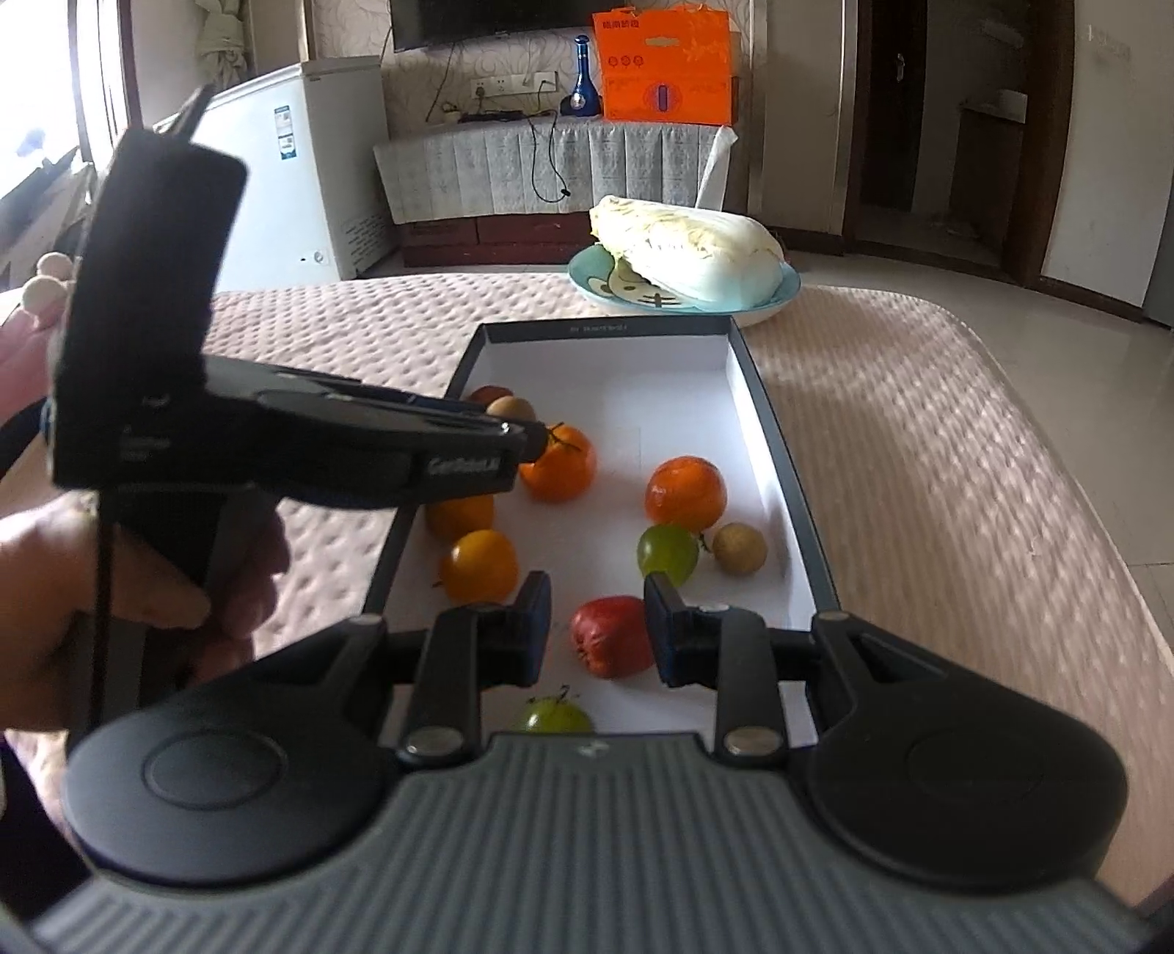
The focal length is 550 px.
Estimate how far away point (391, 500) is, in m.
0.124
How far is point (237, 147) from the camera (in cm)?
139.4
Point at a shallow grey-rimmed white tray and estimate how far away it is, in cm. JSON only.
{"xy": [763, 411], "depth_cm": 28.0}
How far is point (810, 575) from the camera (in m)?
0.203
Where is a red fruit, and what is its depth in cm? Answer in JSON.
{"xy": [613, 635], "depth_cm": 18.5}
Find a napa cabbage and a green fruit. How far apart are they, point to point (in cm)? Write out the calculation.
Napa cabbage: pixel (690, 252), depth ≈ 40.7 cm
Green fruit: pixel (665, 551), depth ≈ 21.7 cm
Difference across the image ≈ 20.2 cm
Depth difference = 40.7 - 21.7 = 19.0 cm
Distance = √(difference across the image² + depth difference²) = √(20.2² + 19.0²) = 27.7 cm
